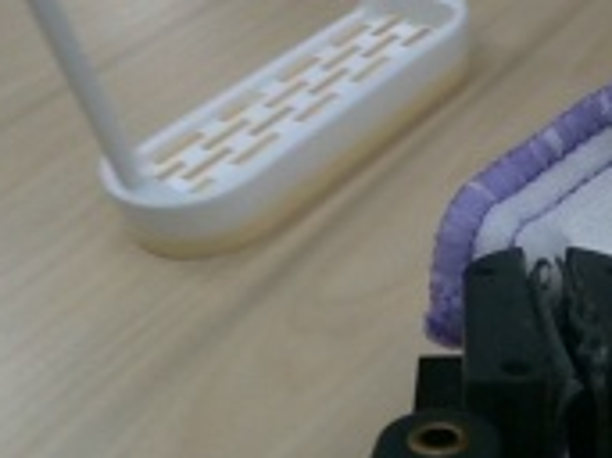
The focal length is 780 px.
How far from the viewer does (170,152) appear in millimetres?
315

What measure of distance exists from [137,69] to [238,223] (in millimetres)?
150

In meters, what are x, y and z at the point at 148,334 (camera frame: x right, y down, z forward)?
(-0.048, 0.034, 0.263)

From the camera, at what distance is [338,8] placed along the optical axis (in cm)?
40.2

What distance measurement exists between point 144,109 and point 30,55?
0.313 feet

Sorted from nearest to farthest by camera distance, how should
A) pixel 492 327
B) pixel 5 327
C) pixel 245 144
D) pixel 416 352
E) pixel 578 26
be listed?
pixel 492 327 → pixel 416 352 → pixel 5 327 → pixel 245 144 → pixel 578 26

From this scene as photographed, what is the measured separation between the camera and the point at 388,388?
22.3 centimetres

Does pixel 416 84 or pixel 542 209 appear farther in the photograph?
pixel 416 84

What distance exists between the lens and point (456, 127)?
0.308 metres

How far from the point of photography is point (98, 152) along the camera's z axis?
0.349m

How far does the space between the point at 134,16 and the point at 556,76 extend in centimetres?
23.1

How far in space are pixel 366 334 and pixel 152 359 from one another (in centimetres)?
6.7

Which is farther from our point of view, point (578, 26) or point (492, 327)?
point (578, 26)

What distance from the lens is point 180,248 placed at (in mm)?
282

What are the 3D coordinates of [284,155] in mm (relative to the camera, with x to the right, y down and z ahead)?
(-6, -25, 276)

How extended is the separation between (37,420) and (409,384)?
110mm

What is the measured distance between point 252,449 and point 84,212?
0.447 feet

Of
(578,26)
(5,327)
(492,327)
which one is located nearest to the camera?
(492,327)

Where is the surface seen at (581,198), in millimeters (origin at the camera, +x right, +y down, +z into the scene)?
(37, -4, 101)

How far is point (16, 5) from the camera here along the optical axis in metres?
0.478

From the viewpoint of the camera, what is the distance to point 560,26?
0.348 metres

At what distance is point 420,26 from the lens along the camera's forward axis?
0.348 m

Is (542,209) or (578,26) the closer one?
(542,209)
